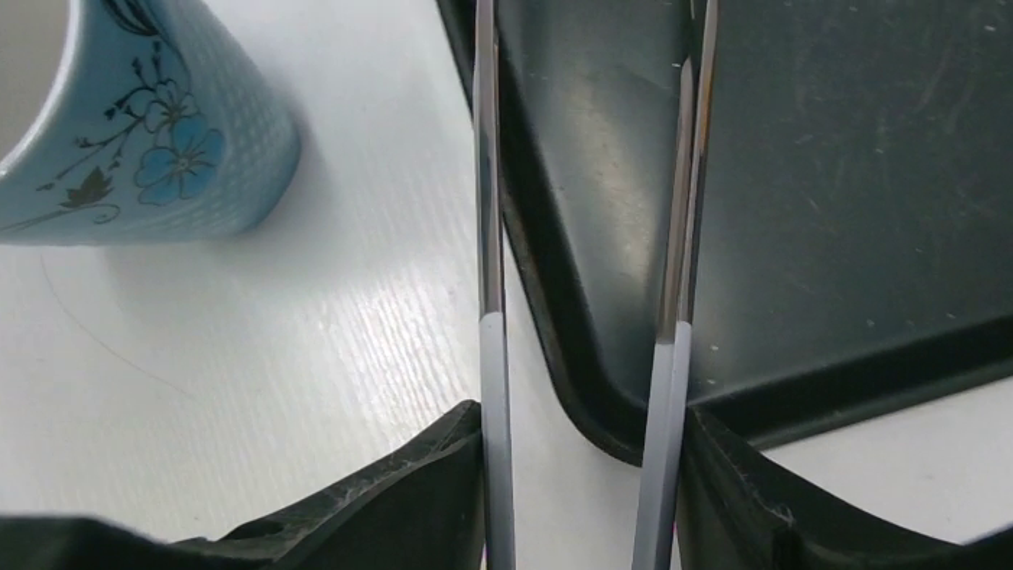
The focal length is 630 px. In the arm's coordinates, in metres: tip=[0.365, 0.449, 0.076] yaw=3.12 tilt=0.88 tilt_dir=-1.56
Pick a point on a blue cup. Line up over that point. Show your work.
Blue cup: pixel (143, 138)
Going straight down, the gripper lands at: (588, 403)
Error right in the image ≈ -0.091 m
Error up in the image ≈ 0.060 m
Image right, in the arm's axes = (cos(yaw), sin(yaw)) = (cos(3.12), sin(3.12)) = (-1.000, 0.022)
Image up, in the arm's axes = (-sin(yaw), cos(yaw)) = (-0.022, -1.000)
Move = error right × image right + error up × image up = -0.091 × (-1.000, 0.022) + 0.060 × (-0.022, -1.000) = (0.090, -0.062) m
New position = tip + move = (0.365, 0.449) + (0.090, -0.062) = (0.455, 0.387) m
Length of the move = √(0.090² + (-0.062)²) = 0.109 m
Lined up before the move (within 0.02 m)? 0.109 ≥ 0.02, so no
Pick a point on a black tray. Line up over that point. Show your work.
Black tray: pixel (955, 209)
Going straight down, the gripper lands at: (588, 403)
Error right in the image ≈ 0.120 m
Error up in the image ≈ 0.064 m
Image right, in the arm's axes = (cos(yaw), sin(yaw)) = (cos(3.12), sin(3.12)) = (-1.000, 0.022)
Image up, in the arm's axes = (-sin(yaw), cos(yaw)) = (-0.022, -1.000)
Move = error right × image right + error up × image up = 0.120 × (-1.000, 0.022) + 0.064 × (-0.022, -1.000) = (-0.121, -0.061) m
New position = tip + move = (0.365, 0.449) + (-0.121, -0.061) = (0.244, 0.388) m
Length of the move = √((-0.121)² + (-0.061)²) = 0.136 m
Lined up before the move (within 0.02 m)? 0.136 ≥ 0.02, so no
